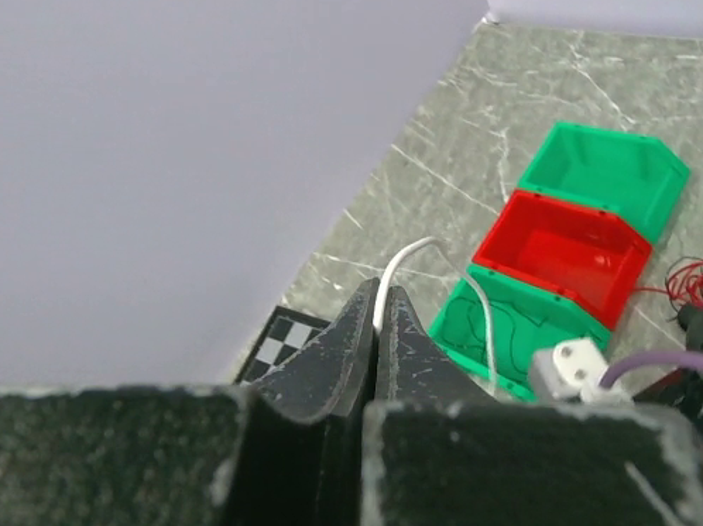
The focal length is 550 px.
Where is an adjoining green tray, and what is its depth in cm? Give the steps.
Position in the image: (624, 174)
Endpoints: (543, 144), (677, 200)
Apparent size = sqrt((677 - 543)**2 + (200 - 144)**2) = 145 px
Real size ~ 18.3 cm
Distance from the camera = focal length * real size / apparent size = 550 * 18.3 / 145 = 69.4 cm
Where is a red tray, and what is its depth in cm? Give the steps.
Position in the image: (576, 251)
Endpoints: (500, 217), (636, 283)
Apparent size = sqrt((636 - 500)**2 + (283 - 217)**2) = 151 px
Real size ~ 18.2 cm
Distance from the camera = focal length * real size / apparent size = 550 * 18.2 / 151 = 66.3 cm
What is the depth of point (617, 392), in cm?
33.5
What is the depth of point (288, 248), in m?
0.895
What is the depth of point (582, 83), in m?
0.896
